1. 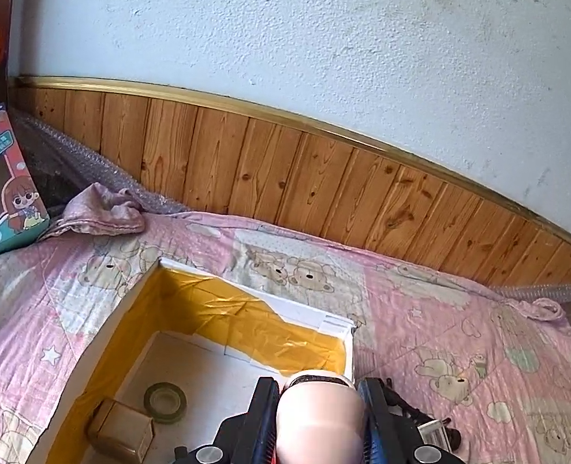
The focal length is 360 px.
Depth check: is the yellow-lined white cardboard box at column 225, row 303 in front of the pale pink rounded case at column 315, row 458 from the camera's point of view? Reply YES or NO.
NO
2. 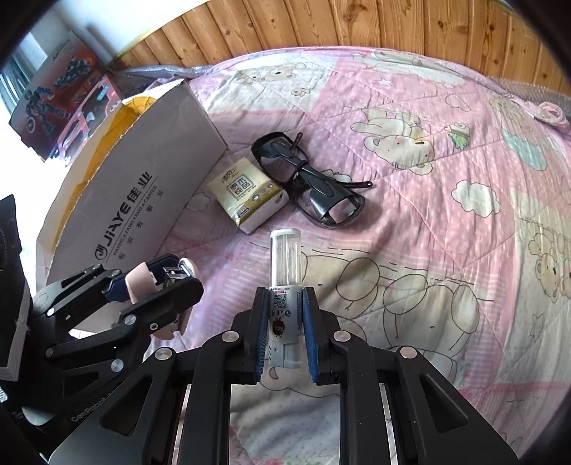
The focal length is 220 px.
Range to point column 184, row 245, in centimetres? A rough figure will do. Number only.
23
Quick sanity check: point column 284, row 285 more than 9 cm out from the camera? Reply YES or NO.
YES
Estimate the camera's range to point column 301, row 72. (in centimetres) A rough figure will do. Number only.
33
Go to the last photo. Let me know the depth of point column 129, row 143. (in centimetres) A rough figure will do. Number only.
16
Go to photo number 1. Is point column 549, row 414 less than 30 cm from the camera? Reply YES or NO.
NO
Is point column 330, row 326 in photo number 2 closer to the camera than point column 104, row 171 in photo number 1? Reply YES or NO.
YES
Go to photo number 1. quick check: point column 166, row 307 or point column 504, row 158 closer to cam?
point column 166, row 307
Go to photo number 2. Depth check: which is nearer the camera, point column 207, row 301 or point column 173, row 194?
point column 207, row 301
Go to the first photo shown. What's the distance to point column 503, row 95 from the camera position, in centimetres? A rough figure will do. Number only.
52
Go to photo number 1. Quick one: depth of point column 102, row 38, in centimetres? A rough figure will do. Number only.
50
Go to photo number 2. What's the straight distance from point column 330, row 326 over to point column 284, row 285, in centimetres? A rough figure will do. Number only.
4
